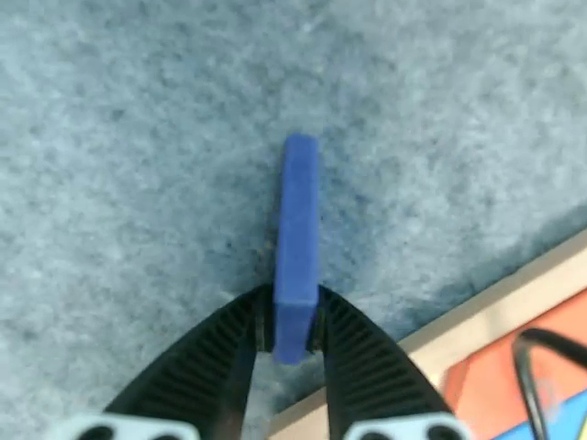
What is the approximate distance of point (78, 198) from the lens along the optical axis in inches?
4.51

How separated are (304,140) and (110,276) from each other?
0.068 metres

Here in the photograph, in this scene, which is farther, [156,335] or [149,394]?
[156,335]

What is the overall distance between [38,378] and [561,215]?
6.34 inches

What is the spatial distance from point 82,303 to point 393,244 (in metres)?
0.092

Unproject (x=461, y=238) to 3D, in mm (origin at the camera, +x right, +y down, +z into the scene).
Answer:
(45, 5, 117)

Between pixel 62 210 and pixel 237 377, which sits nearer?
pixel 237 377

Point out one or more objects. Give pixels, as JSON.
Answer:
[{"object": "black cable", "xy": [524, 365]}]

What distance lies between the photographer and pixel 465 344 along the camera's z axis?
0.114 metres

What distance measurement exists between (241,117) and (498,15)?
70 mm

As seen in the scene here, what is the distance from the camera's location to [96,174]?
0.371 feet

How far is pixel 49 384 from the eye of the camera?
0.417 feet

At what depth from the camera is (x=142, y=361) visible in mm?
125

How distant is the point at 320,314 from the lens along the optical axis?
107 mm

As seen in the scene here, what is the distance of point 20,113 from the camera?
110 mm

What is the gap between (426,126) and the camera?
0.110 meters

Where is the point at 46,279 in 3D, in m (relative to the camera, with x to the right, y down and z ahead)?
(-0.074, 0.017, 0.120)
